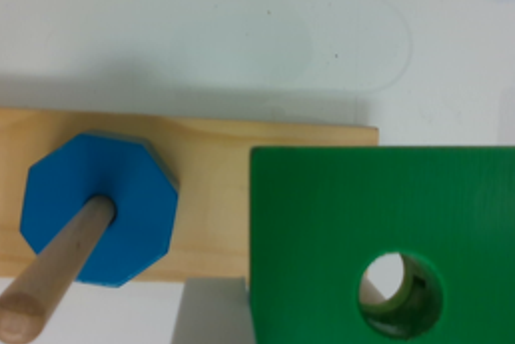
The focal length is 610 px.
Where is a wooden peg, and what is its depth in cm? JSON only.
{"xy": [48, 279], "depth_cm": 17.1}
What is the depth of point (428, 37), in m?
0.333
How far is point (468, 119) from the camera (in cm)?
33.6
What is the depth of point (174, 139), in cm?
31.2
